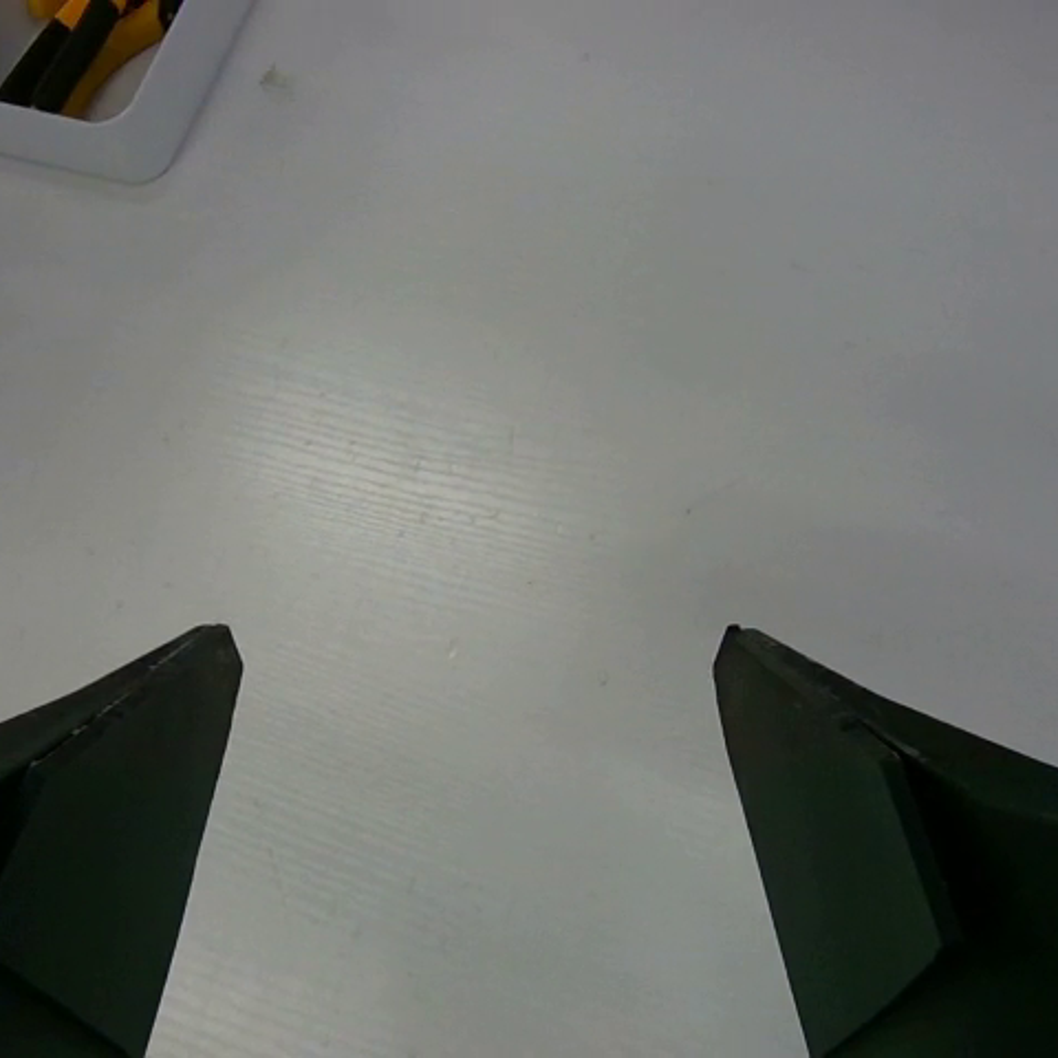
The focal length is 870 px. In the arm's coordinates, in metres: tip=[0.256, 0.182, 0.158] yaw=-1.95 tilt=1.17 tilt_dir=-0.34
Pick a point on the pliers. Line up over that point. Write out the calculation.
Pliers: at (89, 38)
Going straight down, the gripper lands at: (523, 727)
Gap right in the image ~ -0.185 m
Gap up in the image ~ 0.298 m
Image right, in the arm's axes = (cos(yaw), sin(yaw)) = (cos(-1.95), sin(-1.95)) = (-0.370, -0.929)
Image up, in the arm's axes = (-sin(yaw), cos(yaw)) = (0.929, -0.370)
Move = gap right * image right + gap up * image up = -0.185 * (-0.370, -0.929) + 0.298 * (0.929, -0.370) = (0.345, 0.062) m
Target = tip + move = (0.256, 0.182) + (0.345, 0.062) = (0.601, 0.244) m
Distance to move = sqrt(0.345**2 + 0.062**2) = 0.351 m
Lined up already (within 0.02 m)? 0.351 >= 0.02, so no
